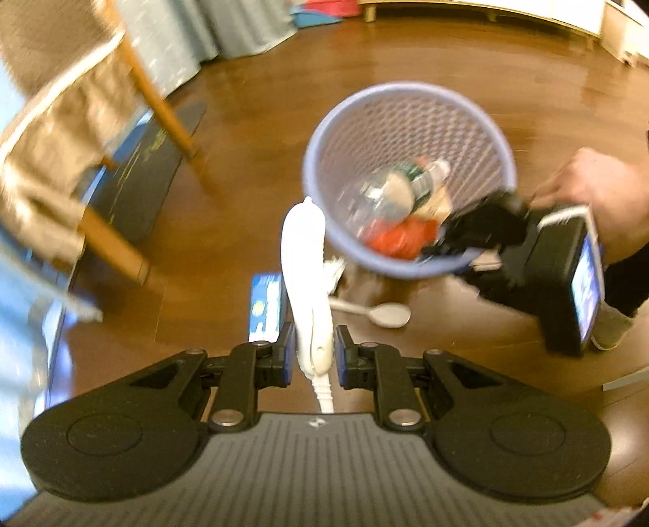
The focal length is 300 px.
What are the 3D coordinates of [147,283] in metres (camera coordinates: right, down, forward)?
(-0.367, 0.056, 0.579)

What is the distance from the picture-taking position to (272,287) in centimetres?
46.9

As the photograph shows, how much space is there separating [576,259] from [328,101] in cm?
78.1

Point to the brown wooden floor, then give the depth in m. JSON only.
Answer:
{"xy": [264, 121], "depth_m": 0.770}

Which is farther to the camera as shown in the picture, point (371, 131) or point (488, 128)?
point (371, 131)

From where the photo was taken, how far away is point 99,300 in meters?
0.590

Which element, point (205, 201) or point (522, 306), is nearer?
point (522, 306)

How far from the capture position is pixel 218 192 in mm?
663

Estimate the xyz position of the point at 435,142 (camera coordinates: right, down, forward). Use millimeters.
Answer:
(161, -159, 372)

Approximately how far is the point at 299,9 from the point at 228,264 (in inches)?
53.30

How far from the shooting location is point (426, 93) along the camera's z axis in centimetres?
33.4

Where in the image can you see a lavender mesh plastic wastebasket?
(320, 134)

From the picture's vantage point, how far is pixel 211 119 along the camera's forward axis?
84.3cm

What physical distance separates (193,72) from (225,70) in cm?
14.9

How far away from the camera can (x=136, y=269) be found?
55.6cm

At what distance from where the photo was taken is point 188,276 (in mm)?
565

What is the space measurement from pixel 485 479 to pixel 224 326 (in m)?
0.506

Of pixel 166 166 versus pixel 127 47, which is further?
pixel 166 166

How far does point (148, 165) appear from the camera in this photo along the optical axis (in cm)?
79.5
